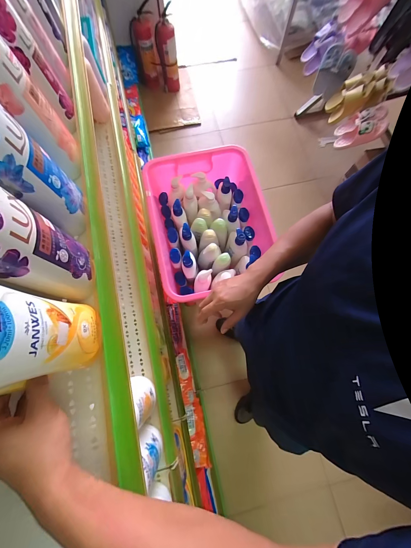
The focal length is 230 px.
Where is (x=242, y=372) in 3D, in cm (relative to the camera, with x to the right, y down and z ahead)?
(22.9, 60.9, 139.9)

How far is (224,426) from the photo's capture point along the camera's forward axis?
1.265m

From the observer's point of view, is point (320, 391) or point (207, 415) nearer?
point (320, 391)

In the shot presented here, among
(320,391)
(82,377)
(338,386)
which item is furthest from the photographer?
(82,377)

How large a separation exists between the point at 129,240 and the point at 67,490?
0.564 meters

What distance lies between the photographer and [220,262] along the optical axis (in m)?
0.835

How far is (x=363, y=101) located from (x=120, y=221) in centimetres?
135.0

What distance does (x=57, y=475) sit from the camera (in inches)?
8.40

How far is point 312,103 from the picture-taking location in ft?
5.245

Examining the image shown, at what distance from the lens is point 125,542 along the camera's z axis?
197 millimetres

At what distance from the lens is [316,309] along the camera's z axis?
30.3 centimetres

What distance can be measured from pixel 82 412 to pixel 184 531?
0.181m

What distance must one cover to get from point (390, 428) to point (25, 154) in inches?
17.09

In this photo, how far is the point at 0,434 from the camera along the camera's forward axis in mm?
214

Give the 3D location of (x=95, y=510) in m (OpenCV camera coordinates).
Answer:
(-0.100, 0.215, 0.206)

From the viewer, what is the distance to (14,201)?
20.8 centimetres

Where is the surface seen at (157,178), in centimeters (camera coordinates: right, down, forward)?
(-18.7, -37.2, 88.3)

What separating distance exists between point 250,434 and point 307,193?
1618 millimetres

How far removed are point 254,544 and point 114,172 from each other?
2.785 feet

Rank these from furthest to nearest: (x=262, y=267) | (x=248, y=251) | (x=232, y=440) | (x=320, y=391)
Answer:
(x=232, y=440)
(x=248, y=251)
(x=262, y=267)
(x=320, y=391)

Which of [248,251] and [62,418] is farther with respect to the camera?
[248,251]

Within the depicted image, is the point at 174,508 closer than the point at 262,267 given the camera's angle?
Yes

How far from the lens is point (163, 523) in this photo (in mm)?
213
